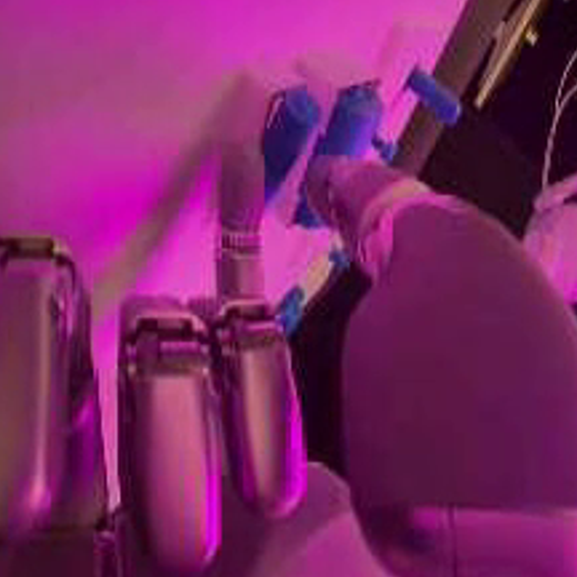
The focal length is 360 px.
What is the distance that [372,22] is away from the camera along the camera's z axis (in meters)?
0.153

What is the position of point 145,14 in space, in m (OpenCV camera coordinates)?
(-0.034, -0.051, 0.070)

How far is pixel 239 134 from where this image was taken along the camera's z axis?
123 millimetres

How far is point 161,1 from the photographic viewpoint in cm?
7.1

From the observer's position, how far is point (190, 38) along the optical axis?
8.5 centimetres

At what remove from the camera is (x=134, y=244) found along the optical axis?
0.119 metres

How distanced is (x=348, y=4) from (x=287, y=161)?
0.062 meters

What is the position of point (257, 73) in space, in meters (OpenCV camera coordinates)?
(-0.011, -0.060, 0.115)

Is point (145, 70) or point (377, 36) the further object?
point (377, 36)

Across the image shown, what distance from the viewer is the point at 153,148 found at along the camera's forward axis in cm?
9.9

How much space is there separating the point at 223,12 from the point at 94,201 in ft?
0.185

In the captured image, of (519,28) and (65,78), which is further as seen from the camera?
(519,28)

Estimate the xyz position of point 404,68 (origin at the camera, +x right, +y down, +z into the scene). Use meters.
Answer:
(0.078, -0.118, 0.215)

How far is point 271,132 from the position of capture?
0.398 feet

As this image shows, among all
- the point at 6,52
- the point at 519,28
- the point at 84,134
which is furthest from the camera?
the point at 519,28

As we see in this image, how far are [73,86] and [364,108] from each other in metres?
0.107

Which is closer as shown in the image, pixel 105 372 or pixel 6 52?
pixel 6 52

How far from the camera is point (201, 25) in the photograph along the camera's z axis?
0.278 feet

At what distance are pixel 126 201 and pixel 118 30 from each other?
0.046 metres

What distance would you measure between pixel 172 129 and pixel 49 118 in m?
0.040

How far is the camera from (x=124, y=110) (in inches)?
3.27

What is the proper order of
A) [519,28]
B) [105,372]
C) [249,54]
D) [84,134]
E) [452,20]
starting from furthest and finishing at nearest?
1. [519,28]
2. [452,20]
3. [105,372]
4. [249,54]
5. [84,134]

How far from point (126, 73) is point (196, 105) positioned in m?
0.029
